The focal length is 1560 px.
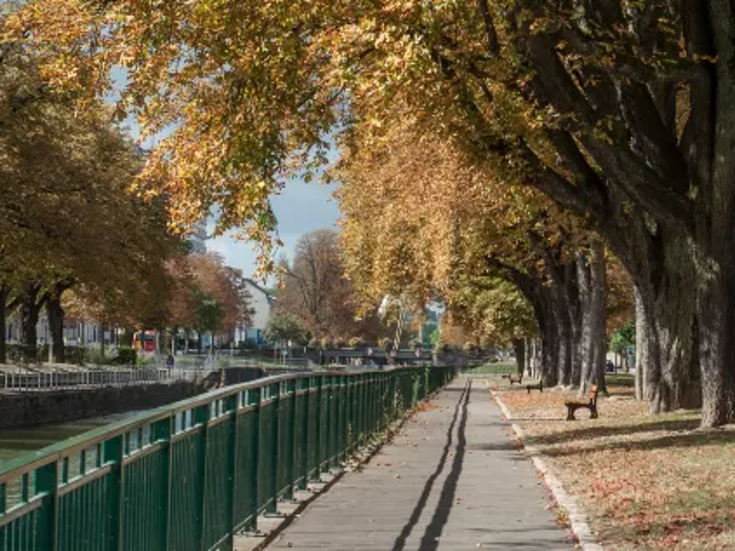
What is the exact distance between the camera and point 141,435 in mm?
8323

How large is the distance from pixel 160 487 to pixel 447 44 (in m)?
14.9

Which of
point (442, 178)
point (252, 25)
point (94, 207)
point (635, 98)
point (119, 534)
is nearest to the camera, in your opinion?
point (119, 534)

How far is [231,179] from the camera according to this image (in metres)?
22.6

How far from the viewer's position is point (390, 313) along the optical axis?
212 feet

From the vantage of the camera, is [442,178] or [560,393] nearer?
[442,178]

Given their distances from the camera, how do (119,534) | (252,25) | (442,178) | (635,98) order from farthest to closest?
(442,178) > (635,98) > (252,25) > (119,534)

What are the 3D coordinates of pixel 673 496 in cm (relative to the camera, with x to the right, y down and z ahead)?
(300, 217, 1522)

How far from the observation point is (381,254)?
48920 millimetres

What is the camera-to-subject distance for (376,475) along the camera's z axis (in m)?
20.1

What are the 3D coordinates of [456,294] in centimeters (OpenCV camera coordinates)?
(367, 79, 6449)

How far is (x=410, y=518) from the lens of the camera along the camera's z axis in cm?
1476

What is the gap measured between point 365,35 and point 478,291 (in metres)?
56.7

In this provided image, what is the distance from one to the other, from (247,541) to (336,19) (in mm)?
8293

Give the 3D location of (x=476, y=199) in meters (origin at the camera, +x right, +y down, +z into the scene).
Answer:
(2.63, -1.83, 37.31)

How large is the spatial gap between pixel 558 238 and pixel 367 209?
10.6m

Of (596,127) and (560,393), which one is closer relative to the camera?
(596,127)

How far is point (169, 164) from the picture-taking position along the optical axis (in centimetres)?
2327

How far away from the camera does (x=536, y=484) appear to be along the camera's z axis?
1896cm

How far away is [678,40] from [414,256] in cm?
2465

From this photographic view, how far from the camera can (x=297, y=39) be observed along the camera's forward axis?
64.1ft

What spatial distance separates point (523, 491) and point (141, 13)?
789cm

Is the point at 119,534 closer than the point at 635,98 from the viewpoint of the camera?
Yes
